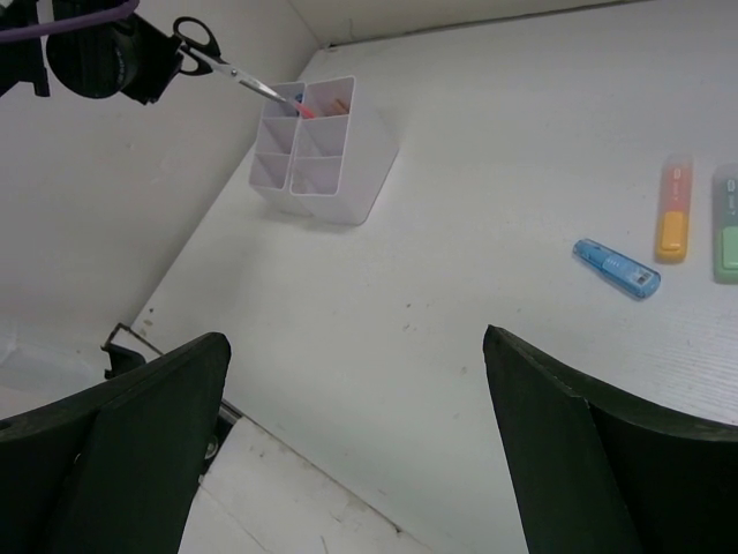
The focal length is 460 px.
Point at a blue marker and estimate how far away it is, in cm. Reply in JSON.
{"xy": [624, 271], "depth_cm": 41.6}
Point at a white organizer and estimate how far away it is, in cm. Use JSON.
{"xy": [329, 164], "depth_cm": 61.7}
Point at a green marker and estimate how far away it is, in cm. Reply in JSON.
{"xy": [721, 210], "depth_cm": 40.4}
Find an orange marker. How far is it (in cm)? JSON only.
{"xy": [672, 237], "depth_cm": 40.6}
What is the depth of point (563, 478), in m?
0.088
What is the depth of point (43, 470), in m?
0.066
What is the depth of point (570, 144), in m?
0.531
